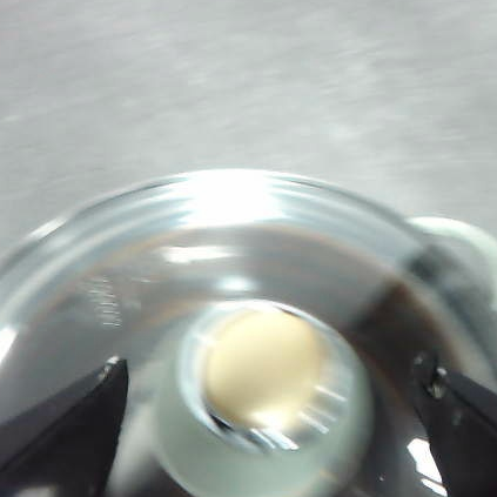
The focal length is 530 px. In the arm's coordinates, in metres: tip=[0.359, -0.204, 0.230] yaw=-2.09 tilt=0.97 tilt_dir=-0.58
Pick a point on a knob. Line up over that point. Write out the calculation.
Knob: pixel (263, 407)
Going straight down, the gripper lands at: (265, 403)
Gap right in the picture ~ 0.000 m
Gap up in the picture ~ -0.001 m
Picture right, in the arm's axes = (cos(yaw), sin(yaw)) = (cos(-2.09), sin(-2.09)) = (-0.496, -0.868)
Picture up, in the arm's axes = (-sin(yaw), cos(yaw)) = (0.868, -0.496)
Move = gap right * picture right + gap up * picture up = 0.000 * (-0.496, -0.868) + (-0.001) * (0.868, -0.496) = (-0.001, 0.000) m
Goal = tip + move = (0.359, -0.204) + (-0.001, 0.000) = (0.358, -0.204) m
Distance to move = sqrt((-0.001)**2 + 0.000**2) = 0.001 m
Lined up before moving (within 0.02 m)? 0.001 < 0.02, so yes
